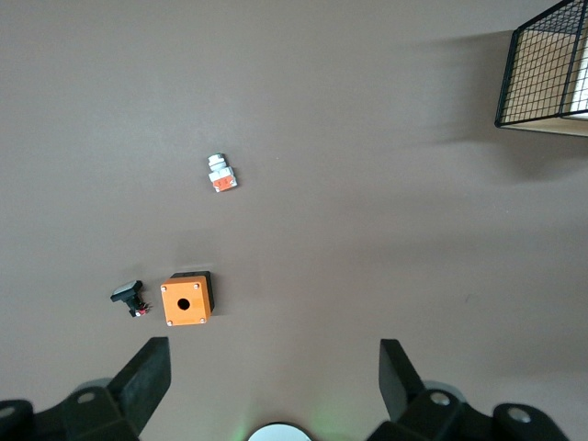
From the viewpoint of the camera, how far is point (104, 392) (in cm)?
10.8

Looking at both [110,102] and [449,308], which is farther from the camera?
[449,308]

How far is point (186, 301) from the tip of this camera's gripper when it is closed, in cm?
50.3

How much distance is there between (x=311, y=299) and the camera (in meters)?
0.680

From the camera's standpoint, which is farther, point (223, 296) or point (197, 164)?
point (223, 296)

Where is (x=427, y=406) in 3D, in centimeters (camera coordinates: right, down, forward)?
(3.8, 5.2, 10.2)

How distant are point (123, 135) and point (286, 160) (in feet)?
0.957

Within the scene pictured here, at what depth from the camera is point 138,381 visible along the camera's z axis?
122mm

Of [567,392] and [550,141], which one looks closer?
[550,141]

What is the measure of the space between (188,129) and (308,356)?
48.5 centimetres

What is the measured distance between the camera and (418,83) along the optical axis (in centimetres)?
60.7

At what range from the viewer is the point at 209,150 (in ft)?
2.069

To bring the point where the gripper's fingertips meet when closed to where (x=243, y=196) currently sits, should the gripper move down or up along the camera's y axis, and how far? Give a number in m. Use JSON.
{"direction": "up", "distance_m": 0.113}

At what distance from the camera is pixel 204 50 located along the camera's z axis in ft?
1.968

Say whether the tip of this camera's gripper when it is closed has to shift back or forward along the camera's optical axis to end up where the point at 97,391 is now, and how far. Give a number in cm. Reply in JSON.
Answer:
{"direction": "back", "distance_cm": 5.6}

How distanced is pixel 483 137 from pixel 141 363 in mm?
659

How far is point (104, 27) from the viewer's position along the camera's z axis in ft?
1.952

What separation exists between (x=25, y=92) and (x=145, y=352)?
2.278 feet

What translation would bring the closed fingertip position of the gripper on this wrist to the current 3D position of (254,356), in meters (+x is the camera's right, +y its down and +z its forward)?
(-0.073, 0.198, 0.539)

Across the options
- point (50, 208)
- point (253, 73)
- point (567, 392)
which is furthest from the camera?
point (567, 392)

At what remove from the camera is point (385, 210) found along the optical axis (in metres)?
0.647

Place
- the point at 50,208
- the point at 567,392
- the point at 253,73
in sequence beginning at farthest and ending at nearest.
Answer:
1. the point at 567,392
2. the point at 50,208
3. the point at 253,73

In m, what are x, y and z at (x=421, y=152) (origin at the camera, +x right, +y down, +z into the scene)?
(0.220, -0.126, 0.628)

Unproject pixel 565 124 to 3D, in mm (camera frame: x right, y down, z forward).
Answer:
(429, -160, 564)

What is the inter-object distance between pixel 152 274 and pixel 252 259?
0.194 meters

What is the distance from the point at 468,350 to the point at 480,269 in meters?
0.166

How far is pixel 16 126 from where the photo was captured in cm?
62.6
